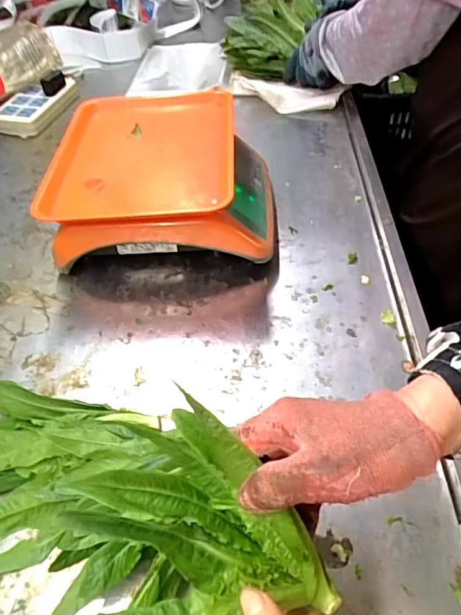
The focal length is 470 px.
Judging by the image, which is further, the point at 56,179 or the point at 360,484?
the point at 56,179

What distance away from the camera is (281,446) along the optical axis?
0.954ft

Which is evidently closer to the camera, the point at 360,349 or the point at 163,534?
the point at 163,534

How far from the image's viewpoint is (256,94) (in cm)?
89.3

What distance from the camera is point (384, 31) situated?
0.59m

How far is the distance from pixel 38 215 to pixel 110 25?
764mm

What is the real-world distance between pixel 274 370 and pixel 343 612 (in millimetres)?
231

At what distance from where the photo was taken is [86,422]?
0.45m

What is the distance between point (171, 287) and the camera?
0.61m

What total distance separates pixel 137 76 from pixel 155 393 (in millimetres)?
824

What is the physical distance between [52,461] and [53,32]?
1011mm

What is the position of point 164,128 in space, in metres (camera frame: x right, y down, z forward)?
(-0.093, -0.251, 0.662)

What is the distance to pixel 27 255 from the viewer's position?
2.198ft

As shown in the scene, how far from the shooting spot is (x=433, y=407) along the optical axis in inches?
10.66

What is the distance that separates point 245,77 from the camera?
2.979 ft

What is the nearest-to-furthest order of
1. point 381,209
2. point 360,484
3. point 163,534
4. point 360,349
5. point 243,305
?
point 360,484
point 163,534
point 360,349
point 243,305
point 381,209

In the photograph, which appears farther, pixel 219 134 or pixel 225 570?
pixel 219 134

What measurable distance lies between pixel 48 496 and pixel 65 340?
0.20 meters

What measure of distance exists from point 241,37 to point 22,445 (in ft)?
2.71

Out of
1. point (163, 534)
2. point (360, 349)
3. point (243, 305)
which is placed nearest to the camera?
point (163, 534)

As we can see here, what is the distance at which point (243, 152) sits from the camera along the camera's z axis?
2.267 ft

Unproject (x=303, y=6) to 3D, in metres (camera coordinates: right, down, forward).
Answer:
(0.136, -0.563, 0.880)

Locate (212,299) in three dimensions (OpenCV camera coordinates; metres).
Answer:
(-0.024, -0.011, 0.604)
